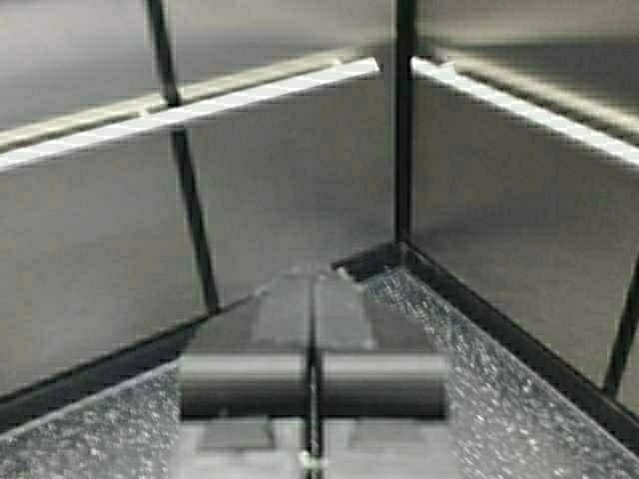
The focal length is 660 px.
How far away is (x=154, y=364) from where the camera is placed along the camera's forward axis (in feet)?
4.169

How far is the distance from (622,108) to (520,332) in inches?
19.41

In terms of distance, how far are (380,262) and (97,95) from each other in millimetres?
717

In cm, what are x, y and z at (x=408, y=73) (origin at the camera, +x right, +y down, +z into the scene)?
(16.0, -33.9, 121.7)

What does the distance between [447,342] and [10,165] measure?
842mm

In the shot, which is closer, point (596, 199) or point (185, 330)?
point (596, 199)

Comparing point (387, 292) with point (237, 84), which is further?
point (387, 292)

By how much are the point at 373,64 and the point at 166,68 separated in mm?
344

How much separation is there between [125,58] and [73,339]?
1.635 feet

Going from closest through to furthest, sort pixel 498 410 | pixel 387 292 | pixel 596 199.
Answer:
pixel 596 199, pixel 498 410, pixel 387 292

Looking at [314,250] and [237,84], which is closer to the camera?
[237,84]

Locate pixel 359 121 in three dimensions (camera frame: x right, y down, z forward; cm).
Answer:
(7.2, -25.4, 123.4)

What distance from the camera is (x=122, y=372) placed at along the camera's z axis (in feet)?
4.065

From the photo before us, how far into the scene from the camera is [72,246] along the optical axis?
1.071m

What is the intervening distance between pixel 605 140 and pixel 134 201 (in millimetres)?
714

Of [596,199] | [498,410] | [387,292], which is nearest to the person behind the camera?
[596,199]

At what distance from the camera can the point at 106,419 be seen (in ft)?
3.918

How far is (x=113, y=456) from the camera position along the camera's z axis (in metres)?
1.128

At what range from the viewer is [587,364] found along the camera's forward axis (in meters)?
1.095

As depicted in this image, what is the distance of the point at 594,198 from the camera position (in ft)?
3.110

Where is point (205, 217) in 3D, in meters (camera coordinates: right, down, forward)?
(-0.205, -0.072, 1.168)

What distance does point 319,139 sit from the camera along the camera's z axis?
1.207 meters

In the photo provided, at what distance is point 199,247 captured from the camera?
1193mm
